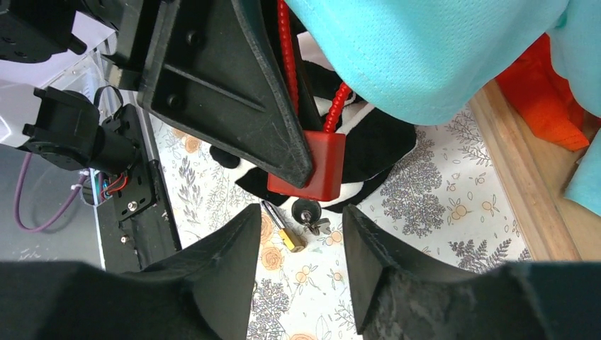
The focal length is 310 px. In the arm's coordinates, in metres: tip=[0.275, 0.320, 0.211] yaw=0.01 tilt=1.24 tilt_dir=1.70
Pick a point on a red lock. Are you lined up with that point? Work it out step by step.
Red lock: at (319, 190)
Spot straight below the gripper: (366, 249)
Gap right in the picture ≈ 0.015 m, ignoring height (the point only appears left of the landing spot because of the viewpoint)
Gap up in the picture ≈ 0.005 m
Picture right, in the arm's axes = (cos(yaw), sin(yaw)) = (cos(0.01), sin(0.01)) = (1.000, 0.010)
Picture up, in the arm's axes = (-sin(yaw), cos(yaw)) = (-0.010, 1.000)
Move = gap right · picture right + gap up · picture up = 0.015 · (1.000, 0.010) + 0.005 · (-0.010, 1.000) = (0.015, 0.005) m
Goal = tip + move = (0.275, 0.320) + (0.015, 0.005) = (0.290, 0.325) m
Distance to move = √(0.015² + 0.005²) = 0.016 m
Lined up (within 0.02 m)? 0.016 < 0.02, so yes
